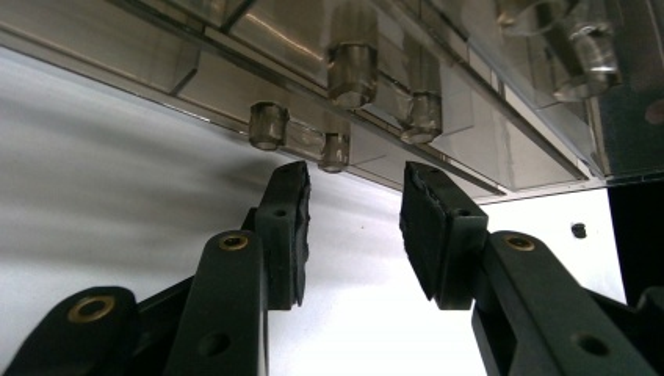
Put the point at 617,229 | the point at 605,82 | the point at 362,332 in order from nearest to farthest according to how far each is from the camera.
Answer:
the point at 605,82 < the point at 362,332 < the point at 617,229

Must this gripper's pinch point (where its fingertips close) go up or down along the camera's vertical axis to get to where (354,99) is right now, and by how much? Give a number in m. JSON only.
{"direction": "up", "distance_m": 0.020}

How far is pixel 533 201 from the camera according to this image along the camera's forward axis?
29.2cm

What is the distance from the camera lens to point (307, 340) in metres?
0.115

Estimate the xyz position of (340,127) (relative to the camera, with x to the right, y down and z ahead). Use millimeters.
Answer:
(3, -18, 104)

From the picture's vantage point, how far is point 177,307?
0.203 ft

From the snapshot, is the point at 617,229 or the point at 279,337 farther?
the point at 617,229

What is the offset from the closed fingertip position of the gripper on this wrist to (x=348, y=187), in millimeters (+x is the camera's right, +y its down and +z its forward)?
(-3, -2, 28)

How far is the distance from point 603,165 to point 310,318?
0.118m

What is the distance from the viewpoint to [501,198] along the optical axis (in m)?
0.166

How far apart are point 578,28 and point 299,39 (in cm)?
5.2

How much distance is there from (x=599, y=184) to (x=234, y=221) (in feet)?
0.448

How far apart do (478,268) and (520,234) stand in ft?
0.039

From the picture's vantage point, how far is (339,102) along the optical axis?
0.071 m

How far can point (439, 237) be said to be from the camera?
7.9 cm

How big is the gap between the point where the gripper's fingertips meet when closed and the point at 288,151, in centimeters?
2.8

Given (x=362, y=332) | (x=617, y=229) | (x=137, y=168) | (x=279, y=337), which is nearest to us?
(x=137, y=168)

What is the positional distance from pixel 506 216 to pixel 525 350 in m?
0.215

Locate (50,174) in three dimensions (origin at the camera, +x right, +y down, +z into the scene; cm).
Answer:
(-6.3, -0.3, 7.5)

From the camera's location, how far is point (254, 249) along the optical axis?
0.068 meters

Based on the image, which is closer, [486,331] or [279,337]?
[486,331]

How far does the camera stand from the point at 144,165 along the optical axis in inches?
3.51

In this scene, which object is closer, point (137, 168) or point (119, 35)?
point (119, 35)

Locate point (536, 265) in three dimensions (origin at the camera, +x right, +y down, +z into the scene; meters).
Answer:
(0.039, 0.015, 0.065)

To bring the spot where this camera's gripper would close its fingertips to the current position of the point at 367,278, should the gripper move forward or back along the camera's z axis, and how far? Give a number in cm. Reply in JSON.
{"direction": "forward", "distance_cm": 2.8}

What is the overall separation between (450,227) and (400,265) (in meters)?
0.085

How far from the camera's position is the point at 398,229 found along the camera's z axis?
159 mm
